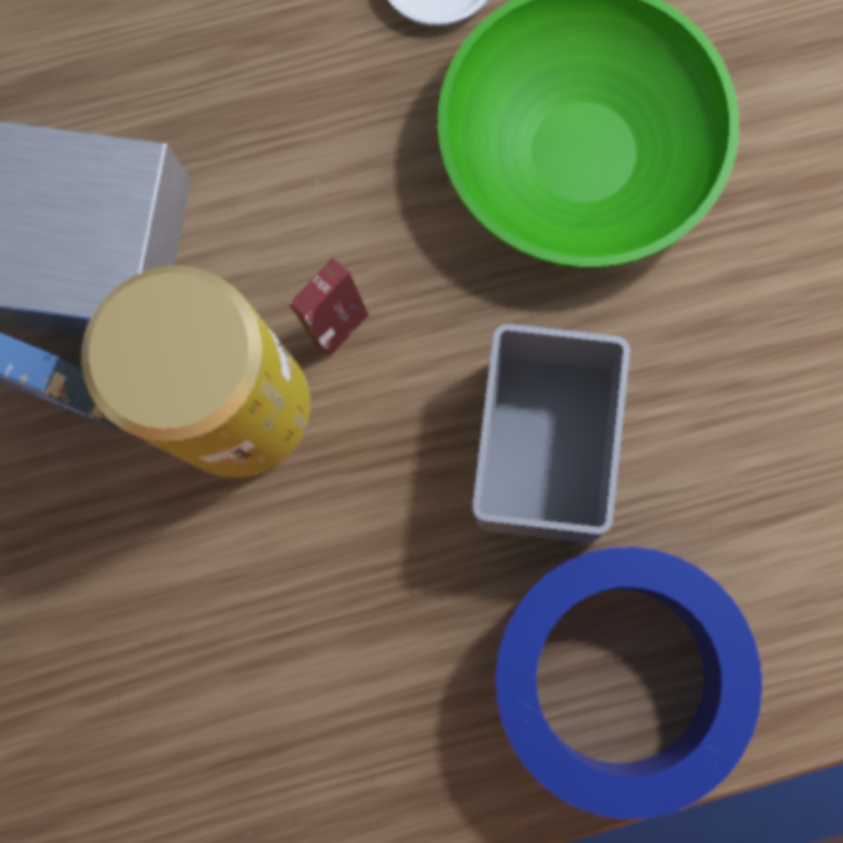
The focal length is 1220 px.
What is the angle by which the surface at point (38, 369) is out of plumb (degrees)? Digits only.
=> 89
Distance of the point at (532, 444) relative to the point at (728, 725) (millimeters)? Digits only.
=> 152
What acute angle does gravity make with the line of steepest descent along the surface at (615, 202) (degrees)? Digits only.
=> 65
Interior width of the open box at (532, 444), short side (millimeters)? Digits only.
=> 52
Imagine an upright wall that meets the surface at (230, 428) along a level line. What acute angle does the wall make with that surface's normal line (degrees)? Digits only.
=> 89
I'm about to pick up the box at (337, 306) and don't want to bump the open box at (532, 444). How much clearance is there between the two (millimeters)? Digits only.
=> 63
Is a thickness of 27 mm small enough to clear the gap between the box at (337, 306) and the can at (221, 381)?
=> No
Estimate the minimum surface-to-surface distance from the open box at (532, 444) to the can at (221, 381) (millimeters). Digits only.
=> 82
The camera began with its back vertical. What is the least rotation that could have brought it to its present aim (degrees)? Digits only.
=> 80
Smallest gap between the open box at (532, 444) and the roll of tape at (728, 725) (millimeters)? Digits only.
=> 6
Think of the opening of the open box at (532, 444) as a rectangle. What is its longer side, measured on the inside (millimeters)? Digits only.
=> 78
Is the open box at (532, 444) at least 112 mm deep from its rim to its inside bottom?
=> No
